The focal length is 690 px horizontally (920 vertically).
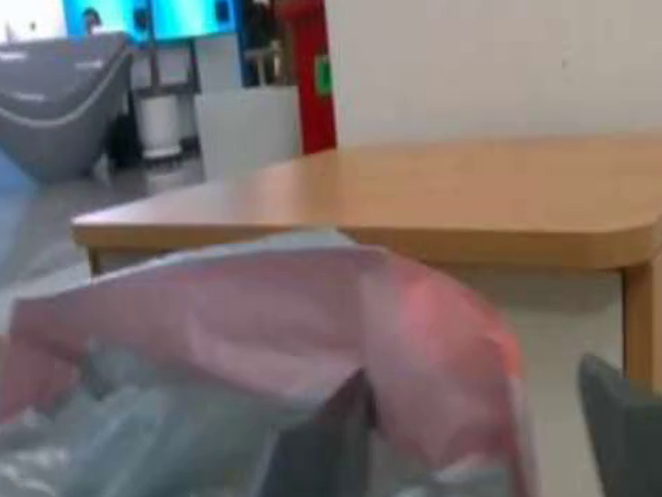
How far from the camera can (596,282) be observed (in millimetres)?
287

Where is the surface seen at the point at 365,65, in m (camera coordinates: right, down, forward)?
(0.040, -0.144, 0.749)

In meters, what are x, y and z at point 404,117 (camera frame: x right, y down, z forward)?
(0.080, -0.102, 0.730)

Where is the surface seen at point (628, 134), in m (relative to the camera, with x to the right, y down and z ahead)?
(0.263, -0.077, 0.588)

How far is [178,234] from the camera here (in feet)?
1.47

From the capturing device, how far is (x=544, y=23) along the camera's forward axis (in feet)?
2.06

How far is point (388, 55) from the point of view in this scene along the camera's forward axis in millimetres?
730

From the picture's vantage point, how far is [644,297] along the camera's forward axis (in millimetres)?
276

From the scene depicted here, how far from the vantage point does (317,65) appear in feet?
3.17

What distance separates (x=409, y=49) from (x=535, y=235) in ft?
1.47

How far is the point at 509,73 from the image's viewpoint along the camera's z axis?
0.66 m

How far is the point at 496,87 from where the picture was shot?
2.181ft

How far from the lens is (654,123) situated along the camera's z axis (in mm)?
582
